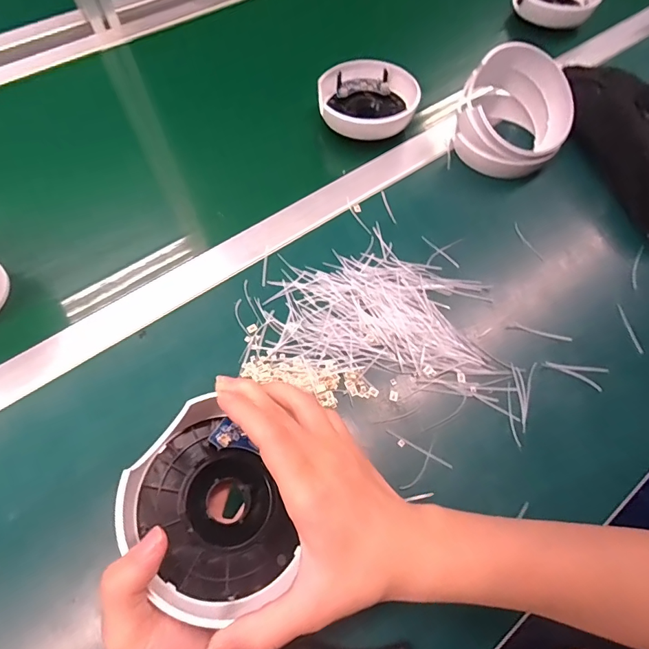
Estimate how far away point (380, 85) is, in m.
0.474
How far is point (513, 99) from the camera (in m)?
0.404
